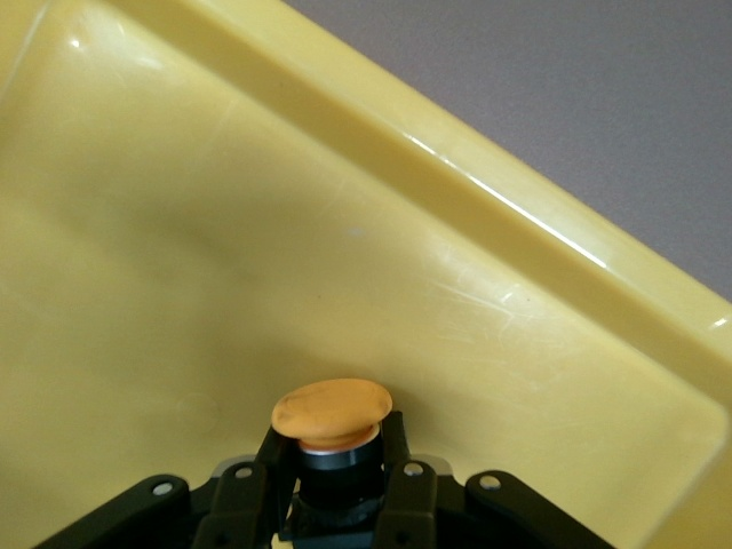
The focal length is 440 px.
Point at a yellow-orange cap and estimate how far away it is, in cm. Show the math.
Position in the image: (332, 414)
Edges: (272, 414), (387, 414)
Size in the image = 387 - 272 = 115 px
Real size ≈ 3.5 cm
Depth = focal length × real size / size in the image = 440 × 3.5 / 115 = 13.4 cm
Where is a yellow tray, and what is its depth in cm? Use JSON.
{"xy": [245, 220], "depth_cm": 15.4}
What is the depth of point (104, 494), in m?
0.168
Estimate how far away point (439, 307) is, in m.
0.157
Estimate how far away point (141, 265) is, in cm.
15.6
